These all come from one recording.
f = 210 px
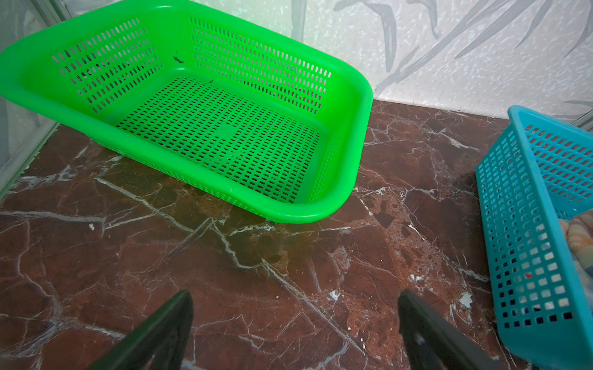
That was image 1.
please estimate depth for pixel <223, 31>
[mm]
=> About 331mm.
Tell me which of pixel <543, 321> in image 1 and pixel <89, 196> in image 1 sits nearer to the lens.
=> Pixel <543, 321> in image 1.
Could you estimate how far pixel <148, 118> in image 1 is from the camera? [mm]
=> About 312mm.
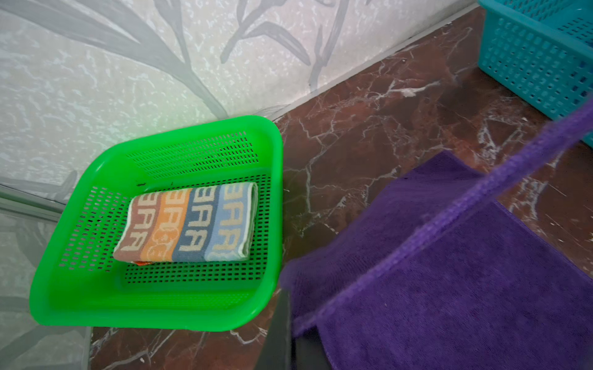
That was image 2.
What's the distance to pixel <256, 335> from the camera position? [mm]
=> About 287mm.
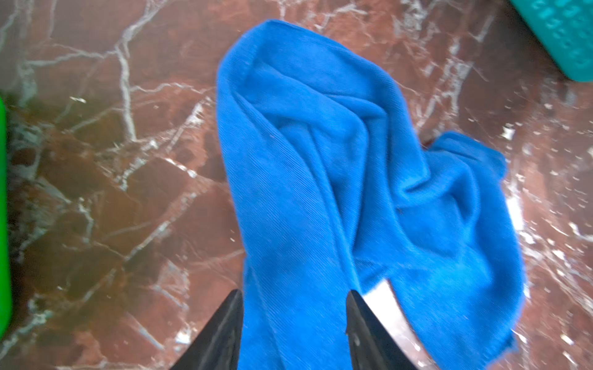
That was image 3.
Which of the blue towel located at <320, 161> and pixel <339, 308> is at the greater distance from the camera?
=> The blue towel located at <320, 161>.
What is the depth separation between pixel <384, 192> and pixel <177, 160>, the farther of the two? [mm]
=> About 30mm.
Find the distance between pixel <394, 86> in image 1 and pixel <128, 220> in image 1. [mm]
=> About 542mm.
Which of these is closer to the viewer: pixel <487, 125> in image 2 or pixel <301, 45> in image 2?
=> Pixel <487, 125> in image 2.
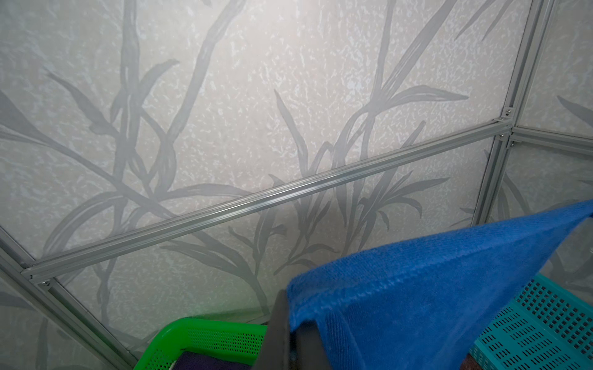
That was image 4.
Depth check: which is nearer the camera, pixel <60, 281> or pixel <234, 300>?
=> Pixel <60, 281>.
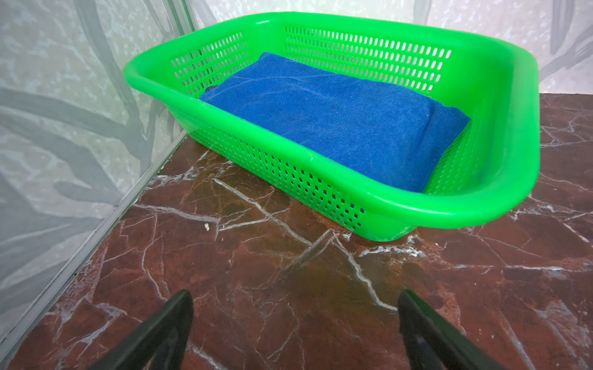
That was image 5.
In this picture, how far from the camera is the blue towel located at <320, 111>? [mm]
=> About 230mm.
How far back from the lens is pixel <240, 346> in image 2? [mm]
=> About 287mm.
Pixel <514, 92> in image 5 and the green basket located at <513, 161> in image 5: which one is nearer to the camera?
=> The green basket located at <513, 161> in image 5.
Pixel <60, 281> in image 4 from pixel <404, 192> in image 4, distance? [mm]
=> About 886mm.
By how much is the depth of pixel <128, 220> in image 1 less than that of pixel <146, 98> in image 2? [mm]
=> 116mm.
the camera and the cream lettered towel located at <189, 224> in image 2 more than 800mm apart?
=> No.
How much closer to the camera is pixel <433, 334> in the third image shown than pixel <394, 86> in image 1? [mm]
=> 308mm.
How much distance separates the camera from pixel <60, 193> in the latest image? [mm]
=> About 237mm.
